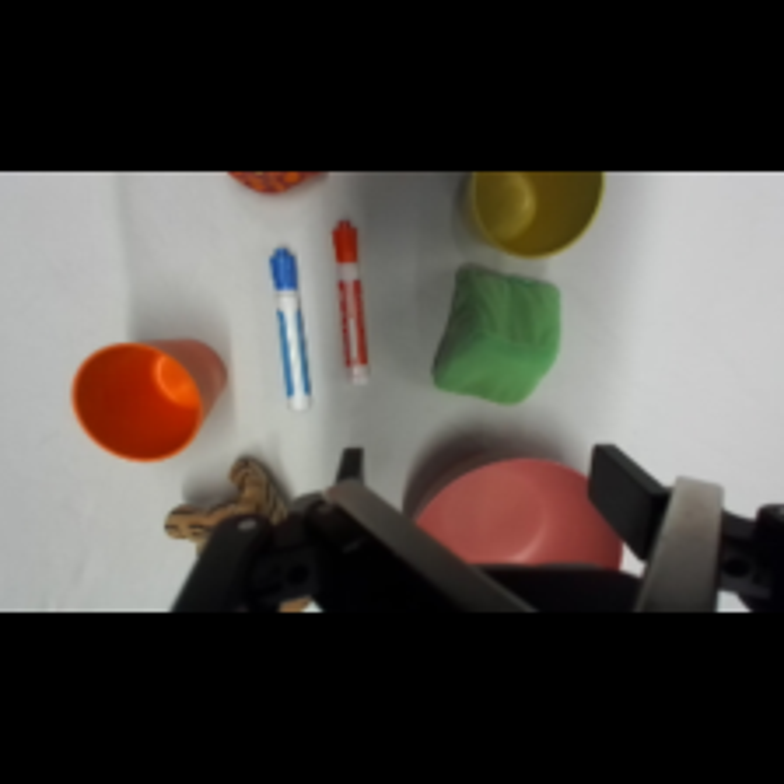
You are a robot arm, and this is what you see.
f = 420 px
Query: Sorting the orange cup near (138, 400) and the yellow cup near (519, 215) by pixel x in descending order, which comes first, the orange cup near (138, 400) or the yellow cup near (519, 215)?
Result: The yellow cup.
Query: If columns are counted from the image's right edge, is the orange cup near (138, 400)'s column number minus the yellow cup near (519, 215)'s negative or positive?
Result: Positive.
